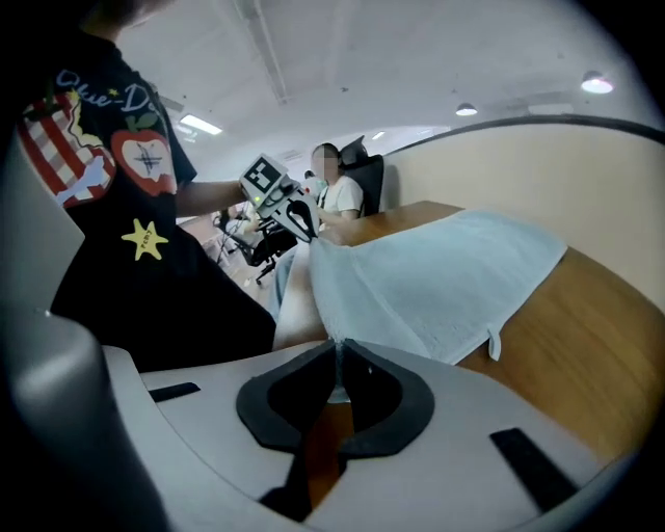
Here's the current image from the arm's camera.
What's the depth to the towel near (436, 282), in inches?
Close to 7.5 in.
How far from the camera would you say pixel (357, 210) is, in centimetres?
Its depth is about 84.8 cm.
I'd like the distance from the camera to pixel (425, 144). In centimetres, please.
The camera is 48.5 cm from pixel (425, 144).
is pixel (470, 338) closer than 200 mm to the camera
Yep
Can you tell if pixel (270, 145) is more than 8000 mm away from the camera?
Nope
